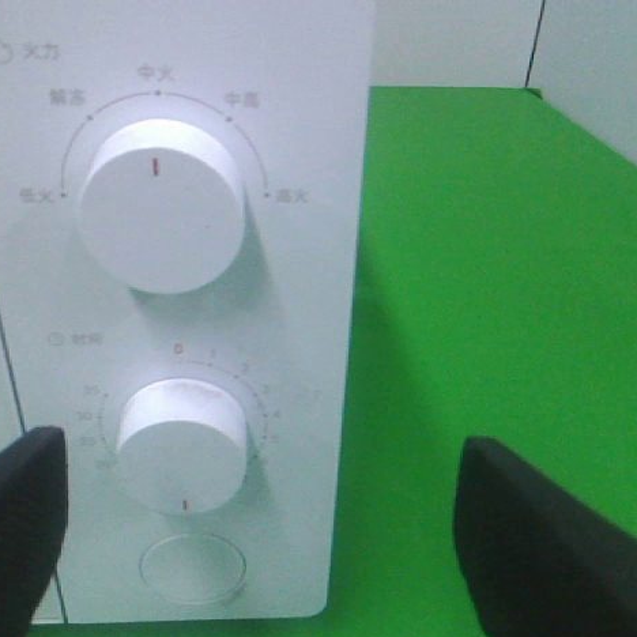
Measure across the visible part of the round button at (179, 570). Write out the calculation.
Physical span ≈ 3.7 cm
Endpoints: (139, 570), (245, 570)
Apparent span = 245 − 139 = 106 px
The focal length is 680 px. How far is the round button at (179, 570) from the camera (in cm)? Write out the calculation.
Distance = focal length × physical span ÷ apparent span = 680 × 3.7 ÷ 106 = 23.7 cm
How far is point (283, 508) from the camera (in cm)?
22.5
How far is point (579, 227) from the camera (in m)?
0.562
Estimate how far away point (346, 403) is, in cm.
37.4
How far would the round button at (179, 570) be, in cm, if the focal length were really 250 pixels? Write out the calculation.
Distance = focal length × physical span ÷ apparent span = 250 × 3.7 ÷ 106 = 8.7 cm
